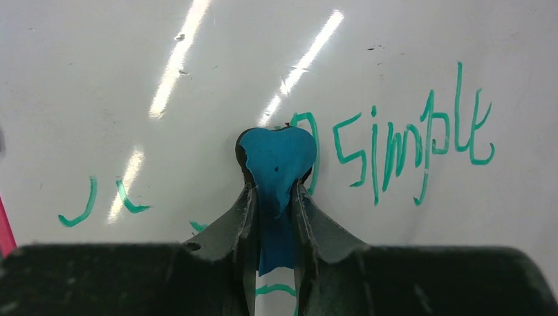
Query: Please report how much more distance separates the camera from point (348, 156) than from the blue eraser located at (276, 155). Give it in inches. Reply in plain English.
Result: Around 1.0 inches, I think.
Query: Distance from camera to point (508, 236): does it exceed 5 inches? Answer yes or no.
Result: yes
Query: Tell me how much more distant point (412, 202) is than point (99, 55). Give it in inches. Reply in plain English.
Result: The gap is 1.6 inches.
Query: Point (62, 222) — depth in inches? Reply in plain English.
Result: Approximately 5.7 inches.
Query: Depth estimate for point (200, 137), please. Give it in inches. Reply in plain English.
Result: It's 5.8 inches away.
